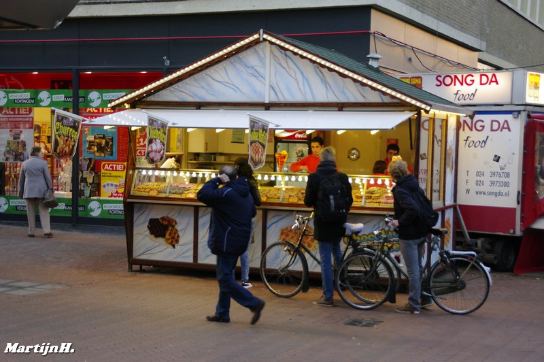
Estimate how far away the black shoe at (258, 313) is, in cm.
996.6
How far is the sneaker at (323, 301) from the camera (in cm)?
1119.2
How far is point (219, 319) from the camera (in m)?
10.006
